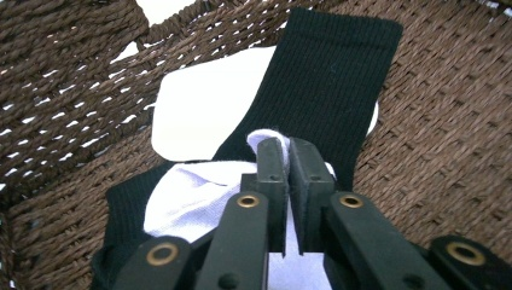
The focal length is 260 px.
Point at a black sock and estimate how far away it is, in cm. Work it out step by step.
Location: (316, 94)
Edge pixels: (264, 77), (371, 112)
Apparent size = √((371 - 264)² + (112 - 77)²) = 113 px
True size ≈ 6.8 cm
Depth = focal length · true size / apparent size = 260 · 6.8 / 113 = 15.6 cm
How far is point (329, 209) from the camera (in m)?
0.072
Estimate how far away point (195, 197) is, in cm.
11.6
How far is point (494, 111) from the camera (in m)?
0.169
